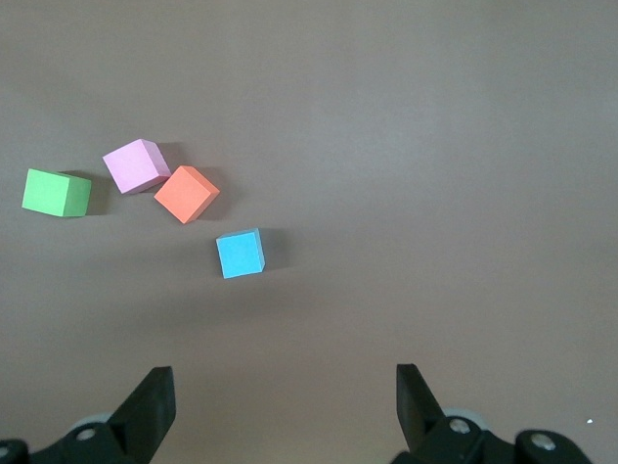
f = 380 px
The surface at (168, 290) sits 629 mm from the camera.
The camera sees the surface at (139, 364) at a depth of 642 mm.
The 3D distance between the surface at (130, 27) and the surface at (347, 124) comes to 368 mm.
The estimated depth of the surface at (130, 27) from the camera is 581 mm.
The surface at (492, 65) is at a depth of 587 mm.
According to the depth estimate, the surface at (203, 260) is 624 mm from the camera.
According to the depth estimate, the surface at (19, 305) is 631 mm from the camera.
